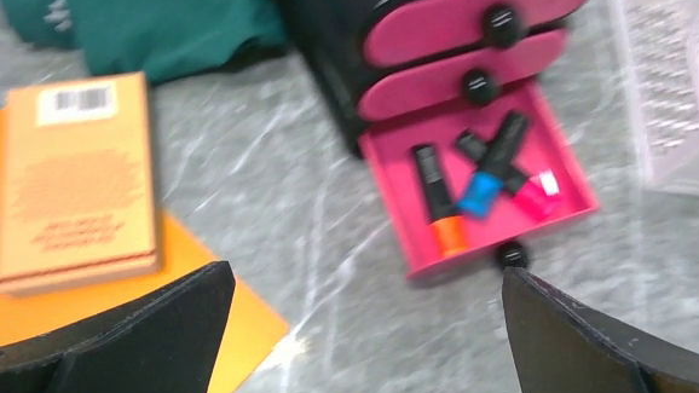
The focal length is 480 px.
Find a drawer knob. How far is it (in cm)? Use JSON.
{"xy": [503, 29], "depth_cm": 30.4}
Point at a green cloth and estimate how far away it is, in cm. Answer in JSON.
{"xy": [162, 1], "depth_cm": 42.4}
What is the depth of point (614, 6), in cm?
54.8
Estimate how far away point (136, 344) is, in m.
0.09
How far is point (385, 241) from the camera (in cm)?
40.2
